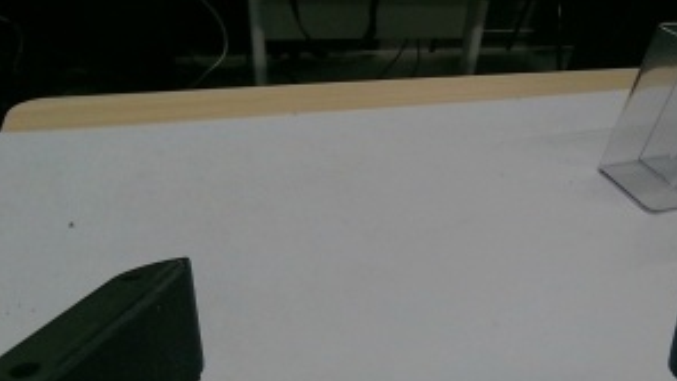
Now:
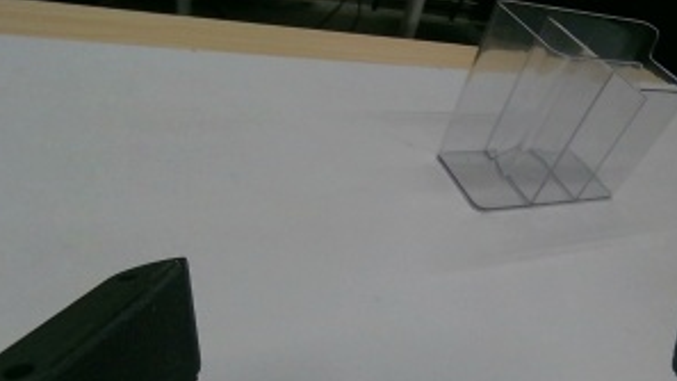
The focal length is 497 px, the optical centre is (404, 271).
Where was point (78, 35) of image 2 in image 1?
[197, 115]
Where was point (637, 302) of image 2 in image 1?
out of view
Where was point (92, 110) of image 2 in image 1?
[219, 177]
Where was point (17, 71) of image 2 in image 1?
[157, 152]
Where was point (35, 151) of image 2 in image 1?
[179, 217]
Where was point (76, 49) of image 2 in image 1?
[199, 126]
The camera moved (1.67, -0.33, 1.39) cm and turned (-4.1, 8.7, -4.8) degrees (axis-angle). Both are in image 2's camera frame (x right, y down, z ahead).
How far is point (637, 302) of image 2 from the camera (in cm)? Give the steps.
Same point in image 1: out of view, so can't triangulate
Depth by eye ≈ 29.1 cm
